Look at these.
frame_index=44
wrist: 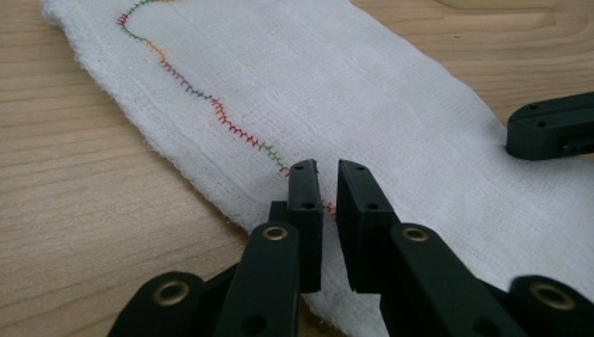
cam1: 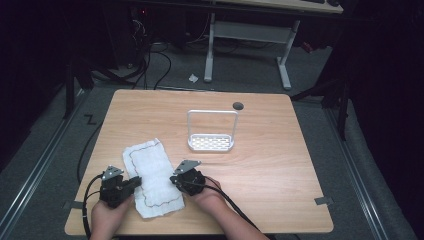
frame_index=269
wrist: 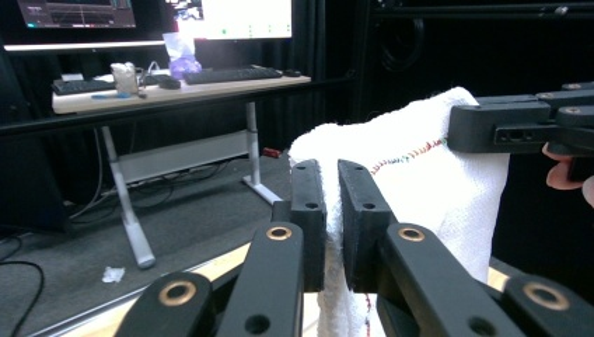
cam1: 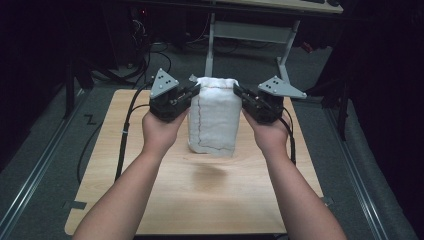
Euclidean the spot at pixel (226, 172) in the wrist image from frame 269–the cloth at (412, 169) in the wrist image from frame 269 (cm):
211.5
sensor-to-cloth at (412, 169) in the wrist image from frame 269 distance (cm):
13.2
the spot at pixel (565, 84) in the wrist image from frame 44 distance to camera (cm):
21.4
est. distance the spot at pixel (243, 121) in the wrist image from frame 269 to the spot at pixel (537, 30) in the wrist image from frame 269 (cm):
161.0
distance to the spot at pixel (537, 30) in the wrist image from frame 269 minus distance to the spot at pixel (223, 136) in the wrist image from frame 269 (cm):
-85.5
